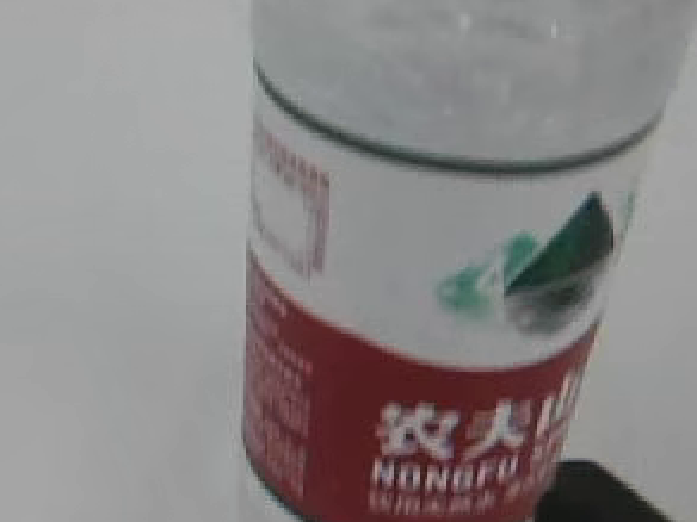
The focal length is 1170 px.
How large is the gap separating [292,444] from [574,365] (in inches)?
2.00

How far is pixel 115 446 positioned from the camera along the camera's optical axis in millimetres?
279

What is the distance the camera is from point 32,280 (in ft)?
1.061

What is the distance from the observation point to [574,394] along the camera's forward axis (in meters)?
0.211

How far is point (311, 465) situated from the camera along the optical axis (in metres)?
0.210

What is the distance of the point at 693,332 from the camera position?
1.076 ft

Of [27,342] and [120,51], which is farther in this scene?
[120,51]

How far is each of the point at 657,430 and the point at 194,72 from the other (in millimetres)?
207

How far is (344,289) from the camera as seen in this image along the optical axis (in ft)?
0.595

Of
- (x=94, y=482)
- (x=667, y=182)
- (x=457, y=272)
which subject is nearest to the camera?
(x=457, y=272)

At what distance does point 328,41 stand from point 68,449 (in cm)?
15.4

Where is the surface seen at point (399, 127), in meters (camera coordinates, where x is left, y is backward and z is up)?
(-0.007, -0.161, 0.018)

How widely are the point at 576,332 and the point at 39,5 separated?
0.316m

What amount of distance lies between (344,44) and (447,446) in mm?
75

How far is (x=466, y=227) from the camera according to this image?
0.554 feet

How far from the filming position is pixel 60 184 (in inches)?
14.12

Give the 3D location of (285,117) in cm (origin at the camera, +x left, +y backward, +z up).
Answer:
(0.9, -17.2, 2.1)

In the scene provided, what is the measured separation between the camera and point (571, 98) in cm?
16.0

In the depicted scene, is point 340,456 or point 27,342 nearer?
point 340,456

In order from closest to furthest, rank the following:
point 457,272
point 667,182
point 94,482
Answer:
point 457,272
point 94,482
point 667,182

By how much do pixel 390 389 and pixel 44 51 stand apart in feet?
0.907

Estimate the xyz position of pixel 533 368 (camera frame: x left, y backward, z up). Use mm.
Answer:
(-29, -192, -17)
